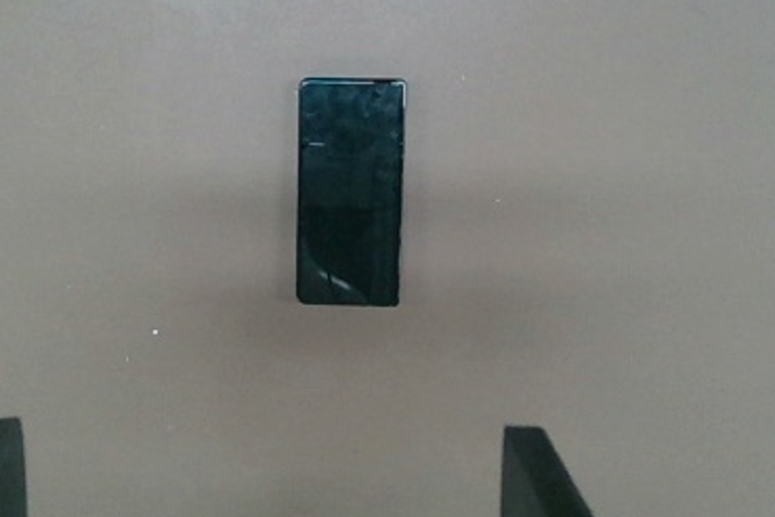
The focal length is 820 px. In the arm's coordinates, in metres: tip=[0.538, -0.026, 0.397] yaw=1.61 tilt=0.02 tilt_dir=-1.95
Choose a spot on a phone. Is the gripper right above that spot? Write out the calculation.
Phone: at (349, 181)
Going straight down, the gripper lands at: (316, 174)
Error right in the image ≈ 0.023 m
Error up in the image ≈ -0.005 m
Image right, in the arm's axes = (cos(yaw), sin(yaw)) = (cos(1.61), sin(1.61)) = (-0.039, 0.999)
Image up, in the arm's axes = (-sin(yaw), cos(yaw)) = (-0.999, -0.039)
Move = error right * image right + error up * image up = 0.023 * (-0.039, 0.999) + (-0.005) * (-0.999, -0.039) = (0.004, 0.023) m
Target = tip + move = (0.538, -0.026) + (0.004, 0.023) = (0.542, -0.003) m
Length of the move = sqrt(0.004^2 + 0.023^2) = 0.023 m
Lined up (within 0.02 m)? 0.023 >= 0.02, so no
